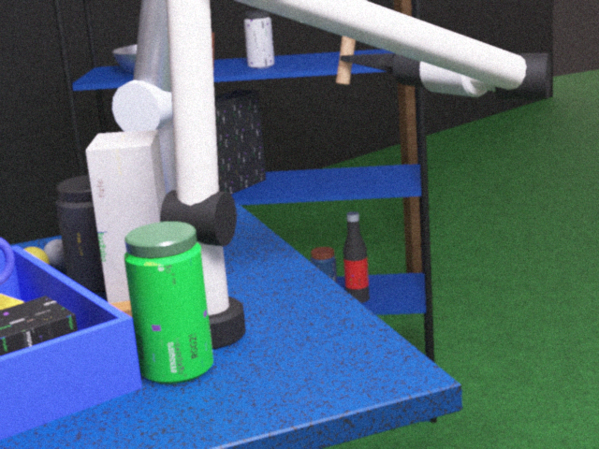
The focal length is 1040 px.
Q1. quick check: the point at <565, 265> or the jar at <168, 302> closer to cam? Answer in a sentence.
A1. Of the point at <565, 265> and the jar at <168, 302>, the shallower in depth is the jar at <168, 302>.

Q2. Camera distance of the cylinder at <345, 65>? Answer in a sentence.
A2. The photo places the cylinder at <345, 65> at a depth of 60.3 inches.

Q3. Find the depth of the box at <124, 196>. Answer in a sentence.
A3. The distance from the camera to the box at <124, 196> comes out to 45.7 inches.

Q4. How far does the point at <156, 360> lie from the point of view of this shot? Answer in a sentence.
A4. From the lens, the point at <156, 360> is about 39.9 inches away.

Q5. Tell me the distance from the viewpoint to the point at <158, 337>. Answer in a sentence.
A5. The range from the camera to the point at <158, 337> is 39.5 inches.

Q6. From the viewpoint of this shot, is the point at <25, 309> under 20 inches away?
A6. no

